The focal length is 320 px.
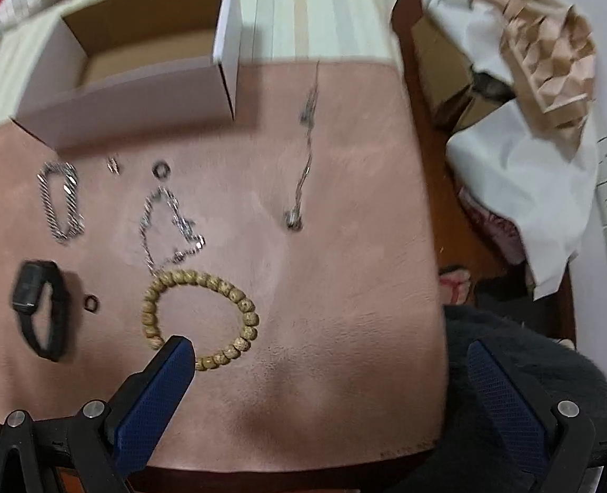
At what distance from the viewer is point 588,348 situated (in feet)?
1.740

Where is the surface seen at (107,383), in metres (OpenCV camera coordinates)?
(-0.152, 0.103, 0.200)

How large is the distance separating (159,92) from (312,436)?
26.0 centimetres

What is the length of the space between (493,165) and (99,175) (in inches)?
25.75

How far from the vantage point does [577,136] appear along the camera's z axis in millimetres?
448

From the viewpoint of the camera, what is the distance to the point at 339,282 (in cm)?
22.0

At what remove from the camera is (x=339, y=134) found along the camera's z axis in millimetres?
239

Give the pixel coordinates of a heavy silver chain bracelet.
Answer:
(60, 199)

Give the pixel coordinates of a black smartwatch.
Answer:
(41, 307)

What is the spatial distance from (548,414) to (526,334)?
20.4cm

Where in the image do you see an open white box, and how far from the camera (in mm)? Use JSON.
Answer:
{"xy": [133, 62], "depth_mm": 245}

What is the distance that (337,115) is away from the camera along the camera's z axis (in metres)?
0.242

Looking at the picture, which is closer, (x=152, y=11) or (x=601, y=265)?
(x=152, y=11)

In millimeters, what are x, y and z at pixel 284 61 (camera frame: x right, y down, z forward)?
(-20, -161, 250)

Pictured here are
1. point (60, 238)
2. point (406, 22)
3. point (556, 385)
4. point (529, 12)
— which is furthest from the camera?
point (406, 22)

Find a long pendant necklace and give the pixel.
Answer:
(293, 221)

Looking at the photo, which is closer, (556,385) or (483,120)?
(556,385)

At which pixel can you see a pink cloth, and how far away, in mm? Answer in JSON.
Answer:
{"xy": [344, 289], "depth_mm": 220}

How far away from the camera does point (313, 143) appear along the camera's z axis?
0.237m

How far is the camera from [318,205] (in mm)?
229

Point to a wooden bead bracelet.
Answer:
(202, 315)

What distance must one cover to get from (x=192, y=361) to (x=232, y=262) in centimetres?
11.7

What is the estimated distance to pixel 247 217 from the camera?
8.88 inches
